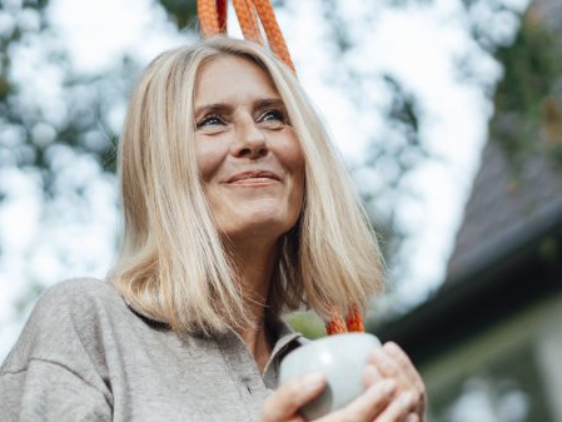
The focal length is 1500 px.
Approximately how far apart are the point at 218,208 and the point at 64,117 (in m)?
3.82

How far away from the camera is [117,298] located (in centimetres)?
185

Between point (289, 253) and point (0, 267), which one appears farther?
point (0, 267)

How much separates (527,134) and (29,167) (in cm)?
197

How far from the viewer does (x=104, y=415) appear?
65.9 inches

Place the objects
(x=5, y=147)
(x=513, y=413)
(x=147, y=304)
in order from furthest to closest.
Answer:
(x=513, y=413), (x=5, y=147), (x=147, y=304)

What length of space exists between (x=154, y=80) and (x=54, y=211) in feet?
12.2

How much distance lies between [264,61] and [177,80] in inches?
5.5

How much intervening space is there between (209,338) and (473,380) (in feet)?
23.8

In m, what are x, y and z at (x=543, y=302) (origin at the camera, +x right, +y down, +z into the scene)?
(1.45, 0.50, 8.26)

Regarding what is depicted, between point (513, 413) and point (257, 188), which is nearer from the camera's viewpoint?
point (257, 188)

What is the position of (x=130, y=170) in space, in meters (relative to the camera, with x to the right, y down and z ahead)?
(-0.20, -0.05, 1.98)

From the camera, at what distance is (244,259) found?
200 cm

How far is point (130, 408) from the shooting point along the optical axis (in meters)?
1.70

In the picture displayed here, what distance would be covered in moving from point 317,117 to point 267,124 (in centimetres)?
8

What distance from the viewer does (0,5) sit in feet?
17.3

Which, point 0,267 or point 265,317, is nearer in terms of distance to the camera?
point 265,317

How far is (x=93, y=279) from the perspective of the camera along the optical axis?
1846 mm

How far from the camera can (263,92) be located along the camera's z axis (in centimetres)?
207

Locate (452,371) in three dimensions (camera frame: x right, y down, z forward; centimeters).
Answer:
(101, 95, 886)

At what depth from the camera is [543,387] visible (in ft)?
32.5

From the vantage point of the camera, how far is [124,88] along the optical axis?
5.91 meters

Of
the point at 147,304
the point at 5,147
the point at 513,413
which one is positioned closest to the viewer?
the point at 147,304
